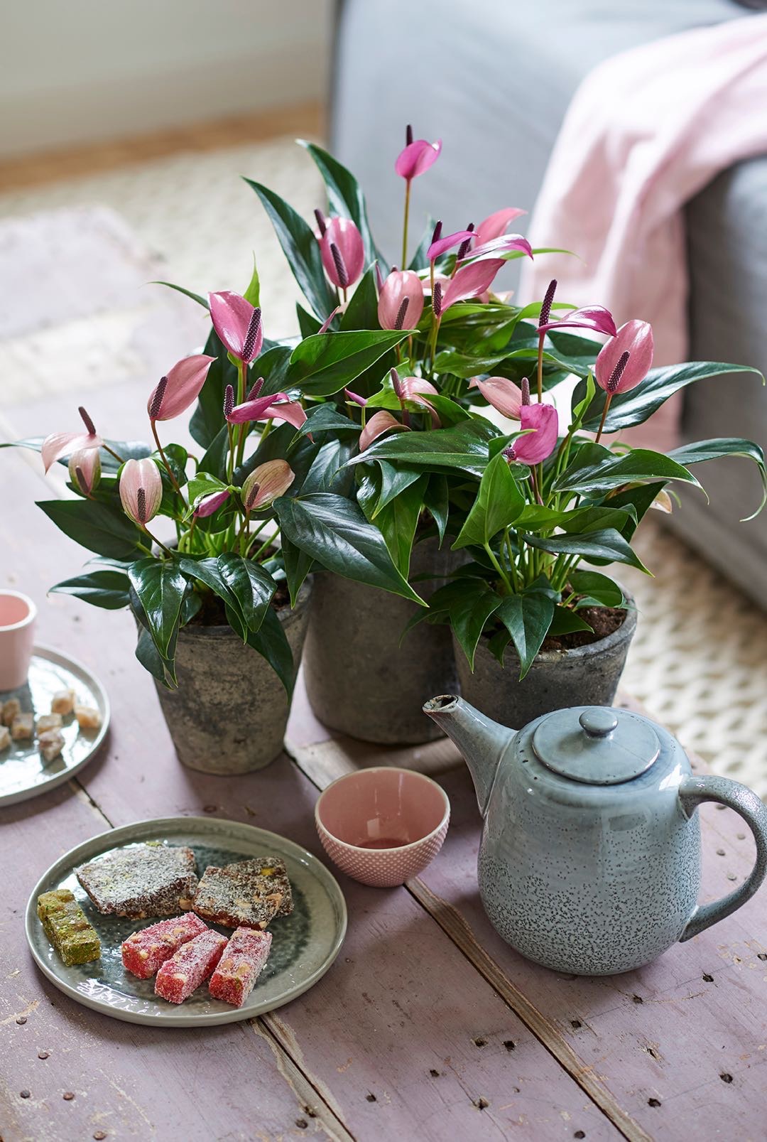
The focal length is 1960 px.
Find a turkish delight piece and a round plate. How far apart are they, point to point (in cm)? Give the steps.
Turkish delight piece: pixel (142, 880), depth ≈ 130.8 cm
Round plate: pixel (219, 848), depth ≈ 136.1 cm
Difference across the image ≈ 4.9 cm
Depth difference = 136.1 - 130.8 = 5.3 cm
Distance = sqrt(difference across the image^2 + depth difference^2) = sqrt(4.9^2 + 5.3^2) = 7.2 cm
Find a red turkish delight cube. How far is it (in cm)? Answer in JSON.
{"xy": [159, 944], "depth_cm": 126.1}
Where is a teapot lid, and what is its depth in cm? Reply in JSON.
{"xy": [596, 743], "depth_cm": 123.5}
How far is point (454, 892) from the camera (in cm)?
134.5
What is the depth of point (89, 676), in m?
1.537
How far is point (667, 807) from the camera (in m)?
1.216
